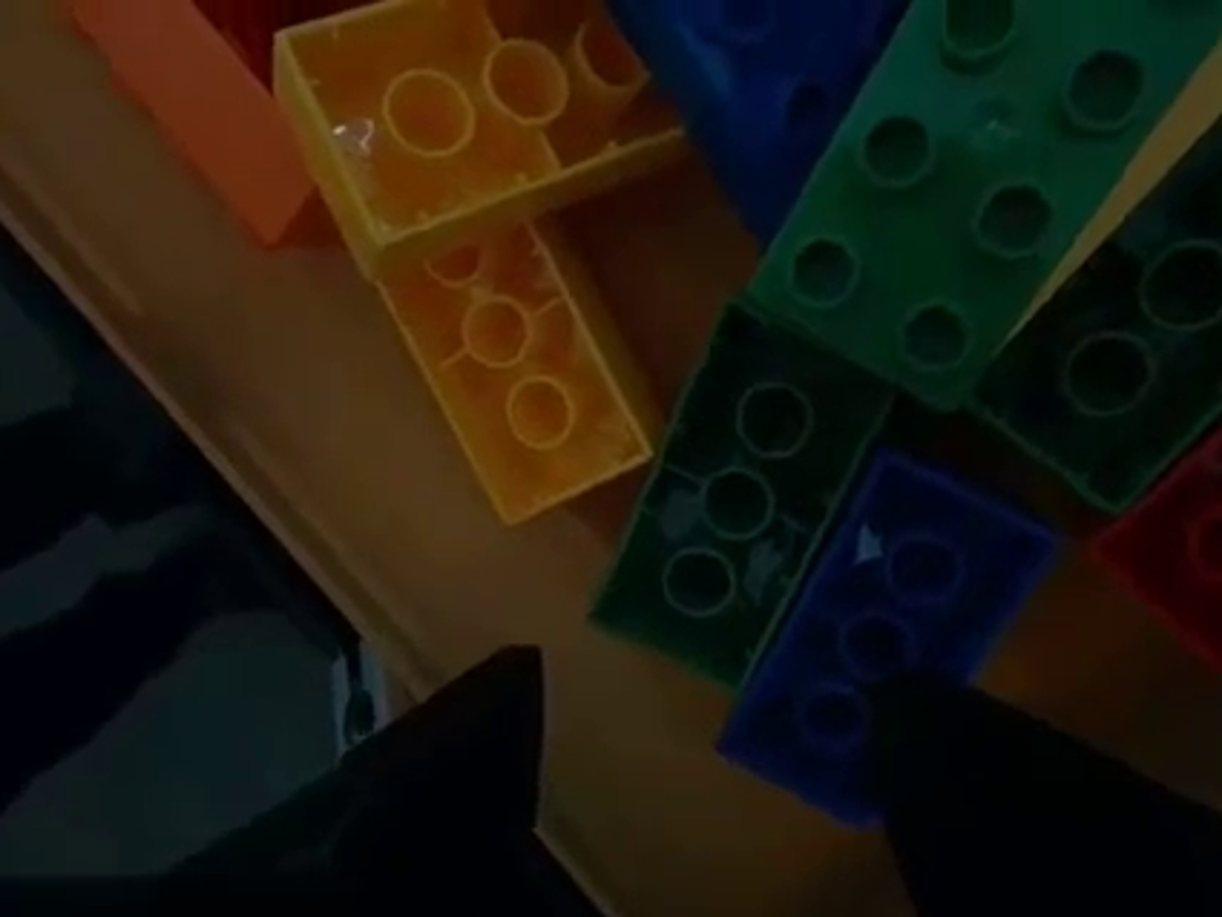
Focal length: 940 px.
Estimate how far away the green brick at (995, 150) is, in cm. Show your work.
True size: about 3.1 cm
Endpoints: (878, 68), (1089, 217)
Size in pixels = sqrt((1089 - 878)^2 + (217 - 68)^2) = 258 px
Distance from the camera = focal length * true size / size in pixels = 940 * 3.1 / 258 = 11.3 cm
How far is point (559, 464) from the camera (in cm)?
17.0
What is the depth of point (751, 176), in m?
0.134
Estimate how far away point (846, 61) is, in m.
0.126
